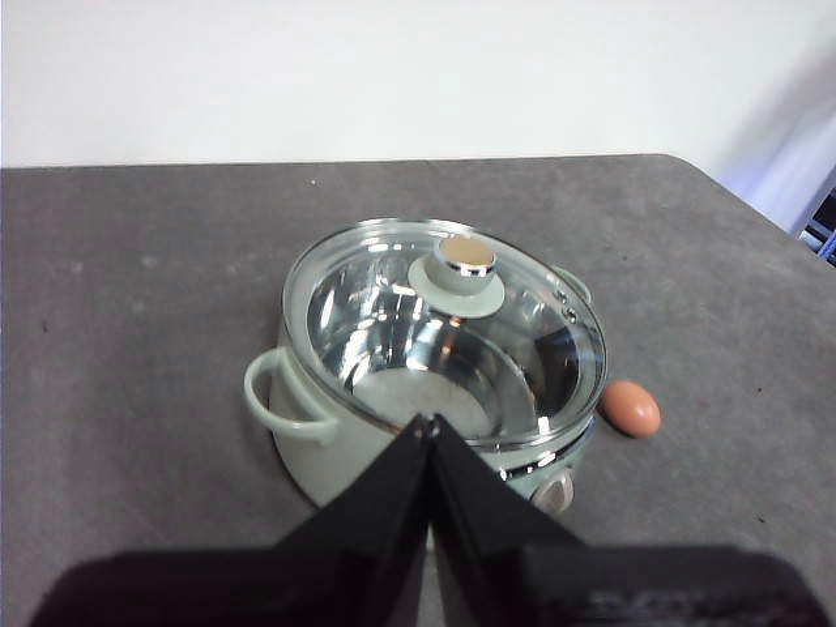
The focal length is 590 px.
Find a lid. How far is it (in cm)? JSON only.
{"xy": [448, 346], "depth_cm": 52.6}
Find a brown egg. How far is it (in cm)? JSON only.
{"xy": [631, 408], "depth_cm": 55.7}
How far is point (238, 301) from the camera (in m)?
0.60
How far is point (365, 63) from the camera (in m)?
0.78
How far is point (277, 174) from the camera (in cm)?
80.1
